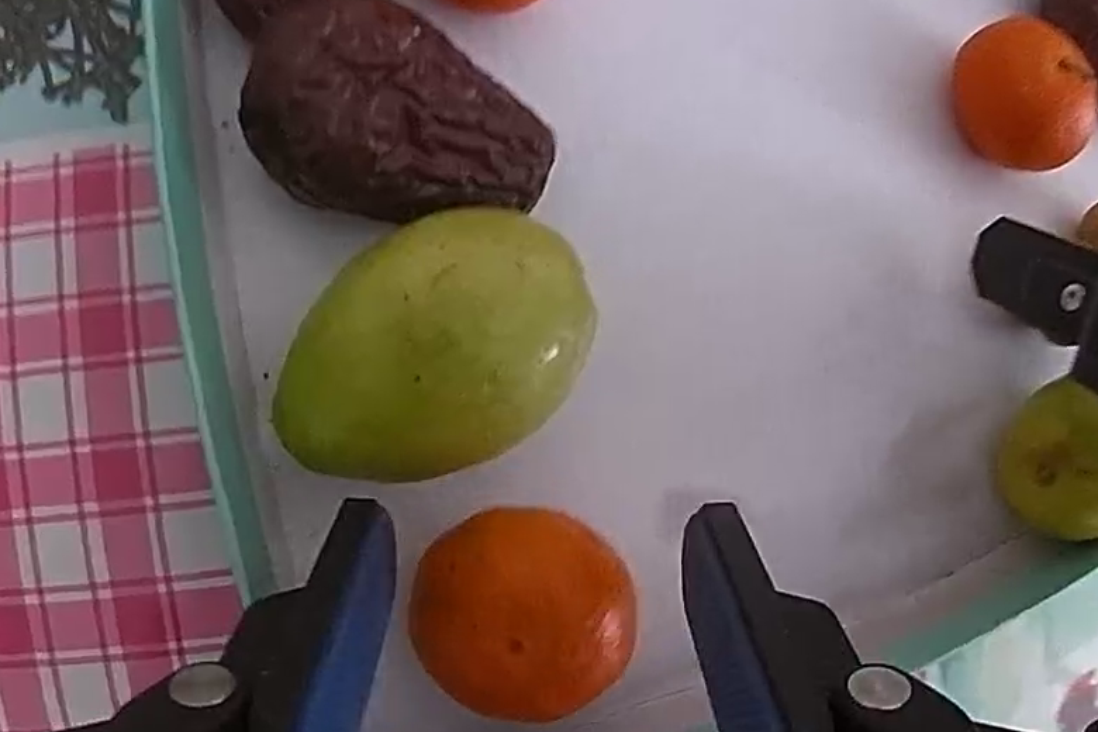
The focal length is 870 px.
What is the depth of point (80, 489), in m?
0.136
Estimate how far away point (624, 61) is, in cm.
17.6
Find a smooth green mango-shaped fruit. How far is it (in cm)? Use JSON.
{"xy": [439, 346], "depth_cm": 11.9}
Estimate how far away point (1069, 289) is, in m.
0.155
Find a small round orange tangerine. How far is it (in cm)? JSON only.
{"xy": [524, 614], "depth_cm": 12.0}
